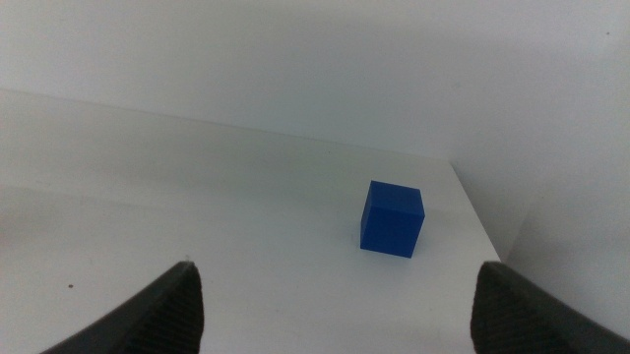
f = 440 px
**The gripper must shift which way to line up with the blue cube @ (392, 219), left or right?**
right

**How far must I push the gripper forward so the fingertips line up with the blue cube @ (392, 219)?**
The blue cube @ (392, 219) is 10.3 inches ahead.

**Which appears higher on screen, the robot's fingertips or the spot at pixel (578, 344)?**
In the shot, the robot's fingertips appear higher than the spot at pixel (578, 344).

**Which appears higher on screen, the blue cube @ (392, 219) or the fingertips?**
In the image, the blue cube @ (392, 219) appears higher than the fingertips.

